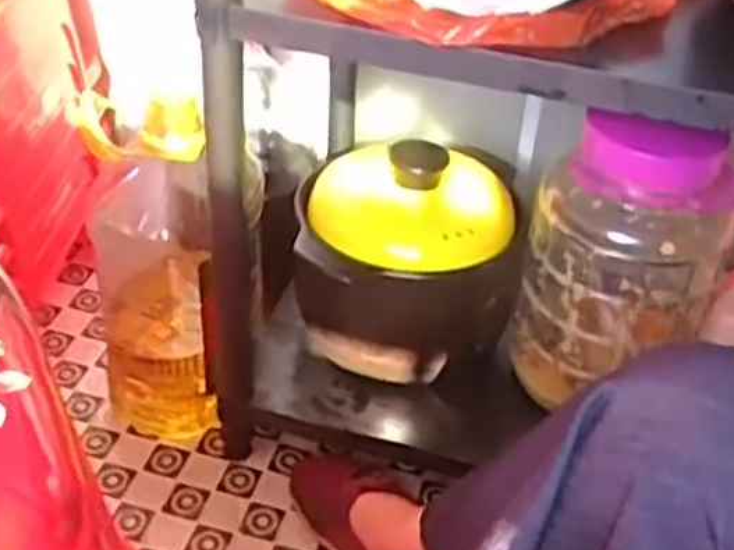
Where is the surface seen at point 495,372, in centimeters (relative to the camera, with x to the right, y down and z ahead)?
(12.6, 9.5, 92.0)

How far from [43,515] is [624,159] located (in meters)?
0.559

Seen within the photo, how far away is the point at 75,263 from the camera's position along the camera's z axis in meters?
1.147

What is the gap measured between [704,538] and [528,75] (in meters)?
0.326

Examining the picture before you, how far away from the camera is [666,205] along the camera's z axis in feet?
2.446

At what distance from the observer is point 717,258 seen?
2.526ft

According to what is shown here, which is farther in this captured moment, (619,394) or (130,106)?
(130,106)

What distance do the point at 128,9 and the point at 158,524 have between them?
539 mm

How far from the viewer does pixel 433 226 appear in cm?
81.3

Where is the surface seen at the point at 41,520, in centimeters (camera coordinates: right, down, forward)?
(-9.2, 6.9, 27.2)

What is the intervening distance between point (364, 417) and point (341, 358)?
0.190 feet

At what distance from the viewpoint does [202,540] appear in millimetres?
862

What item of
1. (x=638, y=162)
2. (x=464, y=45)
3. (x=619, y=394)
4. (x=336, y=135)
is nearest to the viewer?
(x=619, y=394)

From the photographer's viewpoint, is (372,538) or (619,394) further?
(372,538)

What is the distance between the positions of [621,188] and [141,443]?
0.526 m

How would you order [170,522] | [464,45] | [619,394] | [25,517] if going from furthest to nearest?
1. [170,522]
2. [464,45]
3. [619,394]
4. [25,517]

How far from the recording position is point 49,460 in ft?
0.973

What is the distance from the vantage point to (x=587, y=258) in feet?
2.524

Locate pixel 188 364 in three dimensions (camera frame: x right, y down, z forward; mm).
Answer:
(-169, 85, 909)

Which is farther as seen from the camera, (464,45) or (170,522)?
(170,522)

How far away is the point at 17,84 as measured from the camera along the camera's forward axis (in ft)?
3.272

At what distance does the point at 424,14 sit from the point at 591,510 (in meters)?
0.310

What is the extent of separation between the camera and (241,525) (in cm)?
87.7
